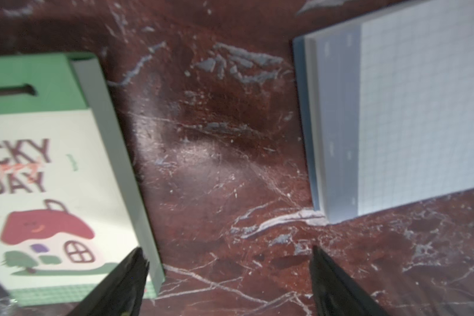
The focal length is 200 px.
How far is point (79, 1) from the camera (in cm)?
7.4
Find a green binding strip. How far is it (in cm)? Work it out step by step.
Position in the image: (42, 70)
Endpoints: (19, 55), (22, 112)
Apparent size = sqrt((22 - 19)^2 + (112 - 55)^2) = 57 px
Actual size: about 2.1 cm
Depth = focal length * actual size / apparent size = 200 * 2.1 / 57 = 7.4 cm
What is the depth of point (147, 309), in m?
0.171
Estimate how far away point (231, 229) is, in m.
0.131
